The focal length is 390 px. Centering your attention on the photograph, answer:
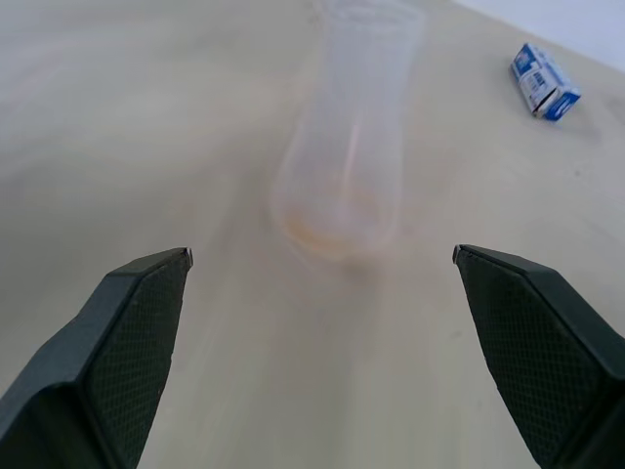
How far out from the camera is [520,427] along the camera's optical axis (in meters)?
0.07

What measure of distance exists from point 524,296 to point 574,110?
0.49 m

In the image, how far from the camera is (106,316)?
6.3 cm

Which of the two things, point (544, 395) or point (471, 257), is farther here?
point (471, 257)

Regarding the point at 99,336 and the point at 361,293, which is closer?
the point at 99,336

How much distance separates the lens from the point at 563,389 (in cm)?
6.2

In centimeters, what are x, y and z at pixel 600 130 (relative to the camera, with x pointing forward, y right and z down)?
(41.6, 32.1, -11.4)

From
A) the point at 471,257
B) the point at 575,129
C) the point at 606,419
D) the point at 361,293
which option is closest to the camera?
the point at 606,419

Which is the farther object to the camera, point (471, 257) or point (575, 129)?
point (575, 129)

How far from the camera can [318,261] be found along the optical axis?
0.23 meters

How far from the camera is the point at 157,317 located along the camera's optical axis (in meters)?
0.08

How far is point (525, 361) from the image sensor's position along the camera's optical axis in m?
0.07

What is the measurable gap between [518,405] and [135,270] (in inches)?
3.12

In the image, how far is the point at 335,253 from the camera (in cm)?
23.5

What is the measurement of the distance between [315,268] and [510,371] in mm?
154

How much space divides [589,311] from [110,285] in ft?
0.28

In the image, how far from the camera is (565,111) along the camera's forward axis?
16.26 inches

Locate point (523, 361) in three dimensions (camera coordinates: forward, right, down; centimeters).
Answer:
(7.2, 4.1, 2.4)

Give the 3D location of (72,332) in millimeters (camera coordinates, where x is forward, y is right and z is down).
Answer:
(61, -37, 16)

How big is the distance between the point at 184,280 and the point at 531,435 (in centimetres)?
8.1

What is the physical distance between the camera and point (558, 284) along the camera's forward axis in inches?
2.77

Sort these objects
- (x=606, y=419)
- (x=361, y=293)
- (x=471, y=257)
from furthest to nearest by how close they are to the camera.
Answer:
(x=361, y=293) > (x=471, y=257) > (x=606, y=419)
